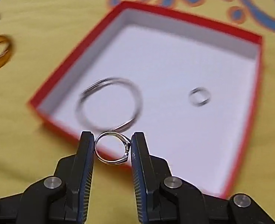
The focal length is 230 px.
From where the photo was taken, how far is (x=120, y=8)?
0.305m

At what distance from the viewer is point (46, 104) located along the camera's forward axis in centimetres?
23.6

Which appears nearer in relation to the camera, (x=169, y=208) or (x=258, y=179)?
(x=169, y=208)

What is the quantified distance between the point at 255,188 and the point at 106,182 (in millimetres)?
136

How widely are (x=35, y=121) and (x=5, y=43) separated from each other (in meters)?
0.183

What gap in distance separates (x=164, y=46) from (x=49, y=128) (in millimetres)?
179

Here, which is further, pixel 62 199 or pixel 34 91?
pixel 34 91

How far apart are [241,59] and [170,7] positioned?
0.151 metres

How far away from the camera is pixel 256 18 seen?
31.4 cm

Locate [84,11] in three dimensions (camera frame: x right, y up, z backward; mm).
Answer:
(-87, 168, -348)

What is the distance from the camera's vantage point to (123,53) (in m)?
0.292

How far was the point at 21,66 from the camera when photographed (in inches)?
11.35

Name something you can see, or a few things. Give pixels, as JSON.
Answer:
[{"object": "small ring", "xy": [199, 95]}, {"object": "silver ring", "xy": [112, 149]}, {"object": "large silver hoop", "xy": [109, 102]}, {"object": "red box", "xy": [253, 87]}]

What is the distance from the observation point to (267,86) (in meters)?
0.245

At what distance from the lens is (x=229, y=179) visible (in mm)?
170

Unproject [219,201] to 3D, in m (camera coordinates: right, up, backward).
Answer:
(0.031, -0.034, -0.078)

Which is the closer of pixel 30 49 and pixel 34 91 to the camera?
pixel 34 91

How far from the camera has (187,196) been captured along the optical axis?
76mm
